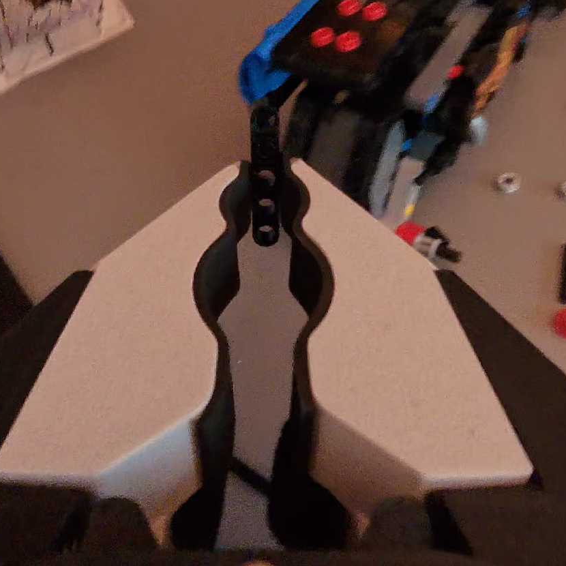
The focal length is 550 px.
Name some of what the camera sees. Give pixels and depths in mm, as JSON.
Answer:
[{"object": "holed black beam", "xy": [264, 165], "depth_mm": 133}]

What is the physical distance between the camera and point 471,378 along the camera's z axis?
3.10 inches

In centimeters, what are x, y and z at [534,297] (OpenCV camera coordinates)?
(8.9, 0.4, 20.0)

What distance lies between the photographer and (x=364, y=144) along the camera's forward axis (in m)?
0.17

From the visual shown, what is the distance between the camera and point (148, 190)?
0.849 ft

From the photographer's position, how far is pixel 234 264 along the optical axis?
105 mm

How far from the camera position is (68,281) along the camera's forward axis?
0.09 meters

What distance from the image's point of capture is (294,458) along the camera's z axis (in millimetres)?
193

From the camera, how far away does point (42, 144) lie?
289mm

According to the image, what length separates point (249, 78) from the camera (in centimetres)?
16.9

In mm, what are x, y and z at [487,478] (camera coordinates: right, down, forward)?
(24, 22, 68)
